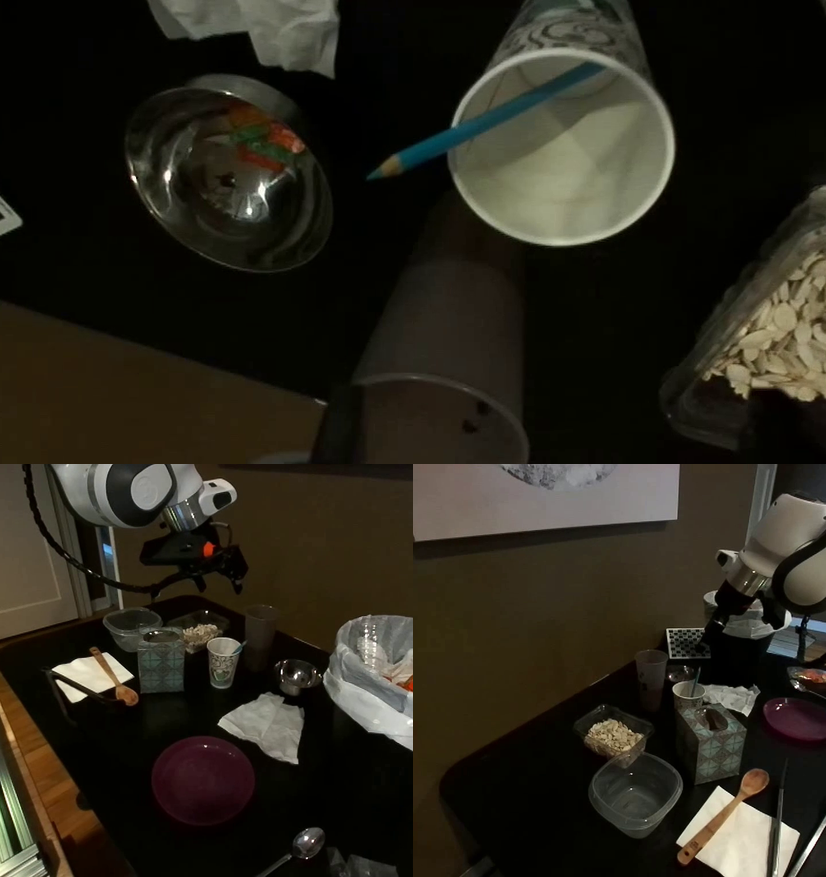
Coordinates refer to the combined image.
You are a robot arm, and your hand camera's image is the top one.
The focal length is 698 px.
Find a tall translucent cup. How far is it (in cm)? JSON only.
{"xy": [461, 346], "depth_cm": 32.2}
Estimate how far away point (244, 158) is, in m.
0.43
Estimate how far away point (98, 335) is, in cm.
61.8
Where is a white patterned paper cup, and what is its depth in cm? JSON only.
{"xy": [593, 187], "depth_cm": 31.6}
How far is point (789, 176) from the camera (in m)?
0.39
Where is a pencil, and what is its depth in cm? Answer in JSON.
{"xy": [484, 123], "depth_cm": 27.9}
